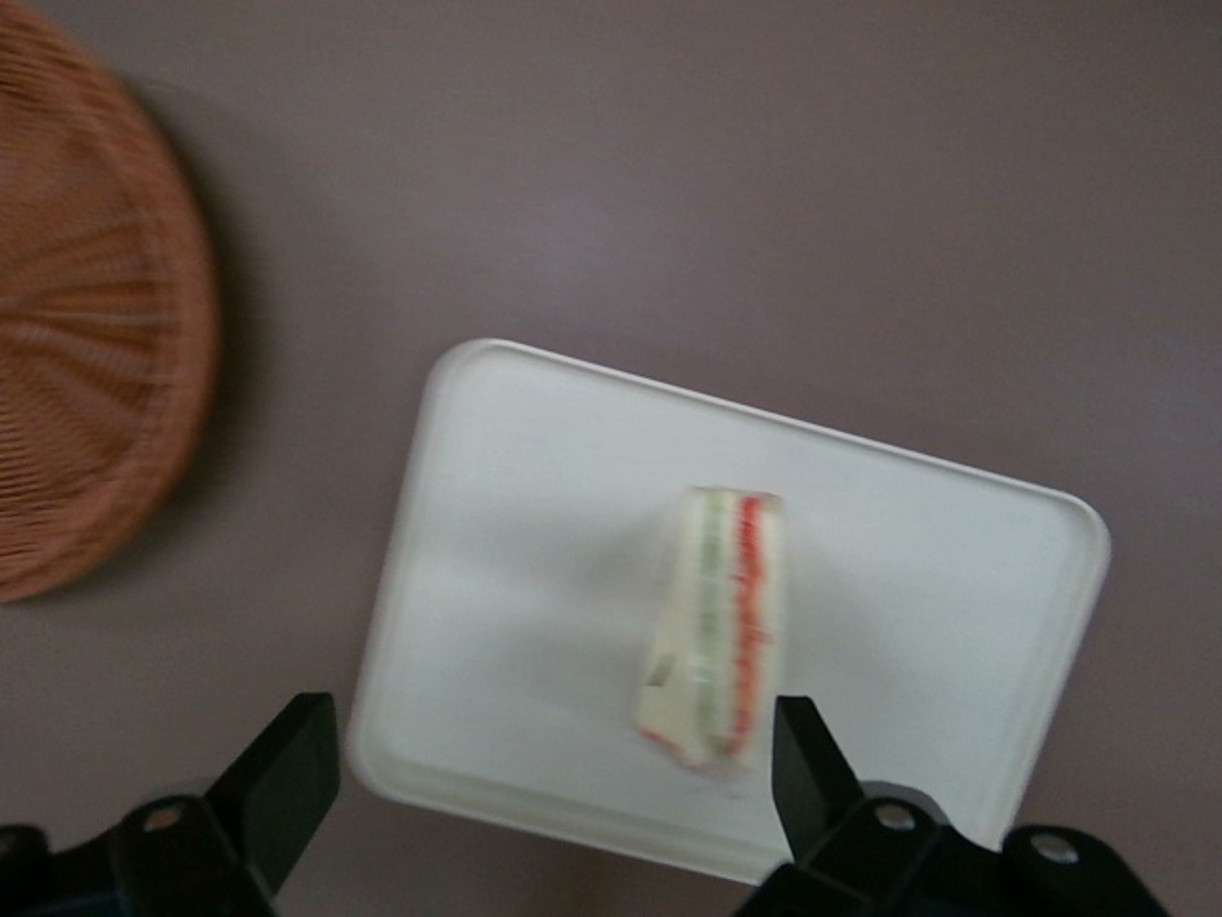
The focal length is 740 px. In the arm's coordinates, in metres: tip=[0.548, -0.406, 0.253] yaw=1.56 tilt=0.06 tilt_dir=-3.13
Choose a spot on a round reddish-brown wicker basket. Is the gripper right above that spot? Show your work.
Round reddish-brown wicker basket: pixel (107, 310)
Spot straight below the gripper: (592, 518)
Error right in the image ≈ -0.245 m
Error up in the image ≈ 0.111 m
Image right, in the arm's axes = (cos(yaw), sin(yaw)) = (cos(1.56), sin(1.56)) = (0.011, 1.000)
Image up, in the arm's axes = (-sin(yaw), cos(yaw)) = (-1.000, 0.011)
Move = error right × image right + error up × image up = -0.245 × (0.011, 1.000) + 0.111 × (-1.000, 0.011) = (-0.114, -0.244) m
Goal = tip + move = (0.548, -0.406) + (-0.114, -0.244) = (0.434, -0.650) m
Length of the move = √((-0.114)² + (-0.244)²) = 0.269 m
Lined up (within 0.02 m)? 0.269 ≥ 0.02, so no
